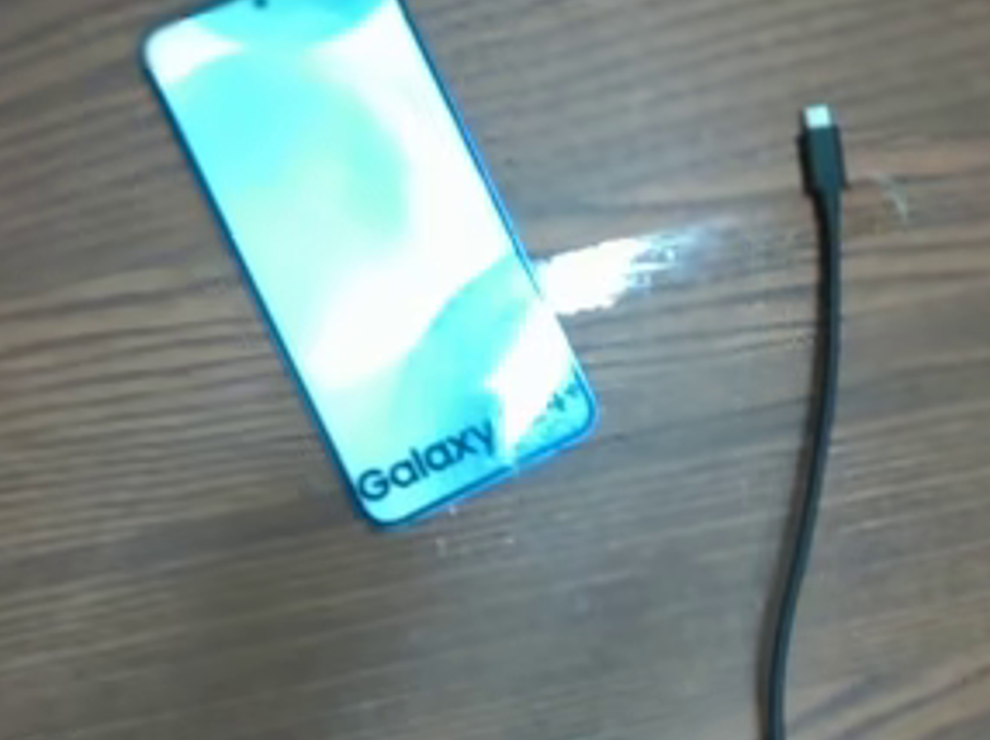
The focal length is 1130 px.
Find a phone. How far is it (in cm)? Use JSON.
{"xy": [365, 229], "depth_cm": 32.3}
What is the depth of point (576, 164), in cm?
34.2
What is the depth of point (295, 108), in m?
0.32
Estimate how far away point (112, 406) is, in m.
0.32
